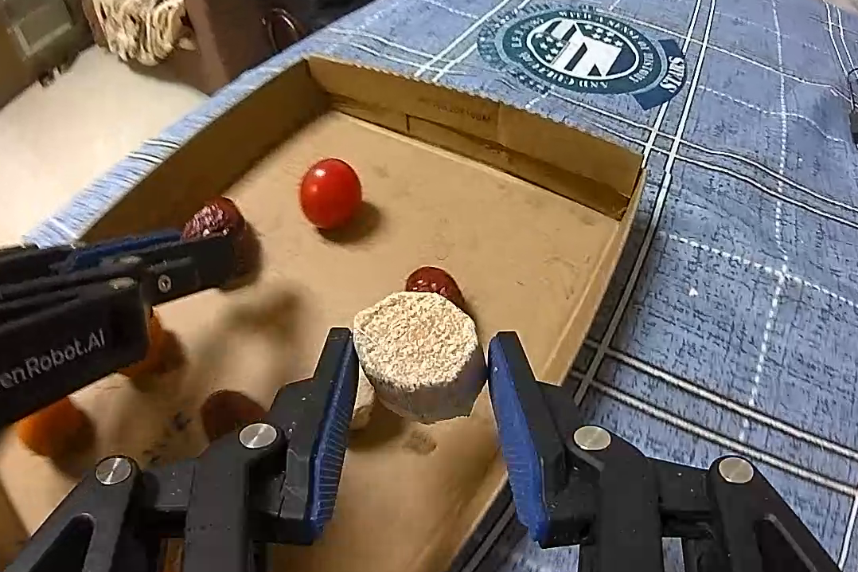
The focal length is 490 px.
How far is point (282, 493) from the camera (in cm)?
6.7
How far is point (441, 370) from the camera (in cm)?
10.9
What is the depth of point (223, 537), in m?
0.053
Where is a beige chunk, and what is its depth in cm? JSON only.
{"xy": [415, 364], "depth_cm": 11.1}
